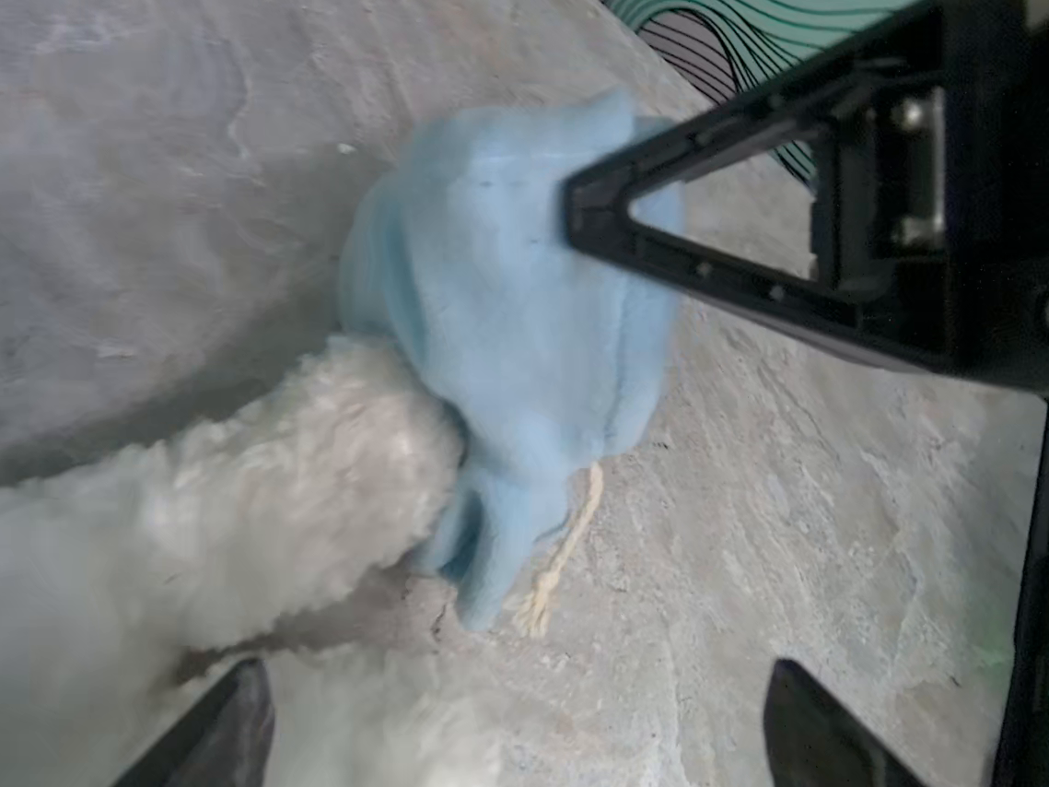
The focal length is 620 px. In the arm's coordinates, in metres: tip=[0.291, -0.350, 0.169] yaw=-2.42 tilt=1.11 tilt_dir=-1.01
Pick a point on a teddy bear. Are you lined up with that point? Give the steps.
Teddy bear: pixel (270, 509)
Where the gripper would land if it went straight down: (366, 757)
Gap right in the image ≈ -0.044 m
Gap up in the image ≈ 0.051 m
Image right, in the arm's axes = (cos(yaw), sin(yaw)) = (cos(-2.42), sin(-2.42)) = (-0.751, -0.661)
Image up, in the arm's axes = (-sin(yaw), cos(yaw)) = (0.661, -0.751)
Move = gap right × image right + gap up × image up = -0.044 × (-0.751, -0.661) + 0.051 × (0.661, -0.751) = (0.067, -0.009) m
Target = tip + move = (0.291, -0.350) + (0.067, -0.009) = (0.358, -0.359) m
Length of the move = √(0.067² + (-0.009)²) = 0.068 m
Lined up (within 0.02 m)? 0.068 ≥ 0.02, so no
